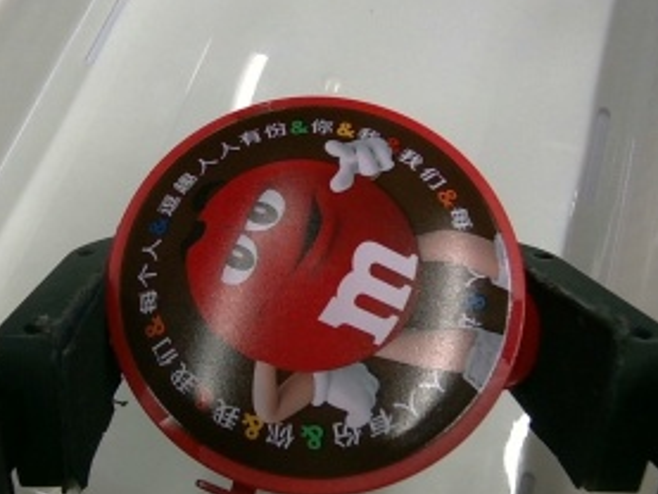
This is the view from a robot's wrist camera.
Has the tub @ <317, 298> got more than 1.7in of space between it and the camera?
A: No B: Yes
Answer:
B
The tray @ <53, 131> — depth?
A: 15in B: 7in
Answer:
B
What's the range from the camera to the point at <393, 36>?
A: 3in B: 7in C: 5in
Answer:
B
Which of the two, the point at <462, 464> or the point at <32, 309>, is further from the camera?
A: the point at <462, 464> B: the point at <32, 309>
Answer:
A
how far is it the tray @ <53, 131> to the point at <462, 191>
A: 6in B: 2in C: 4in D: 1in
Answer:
A
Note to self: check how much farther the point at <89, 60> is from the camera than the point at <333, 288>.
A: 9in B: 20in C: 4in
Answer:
C
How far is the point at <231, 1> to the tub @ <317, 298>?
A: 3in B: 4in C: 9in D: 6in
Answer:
D
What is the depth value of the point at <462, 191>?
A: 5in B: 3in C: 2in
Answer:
B
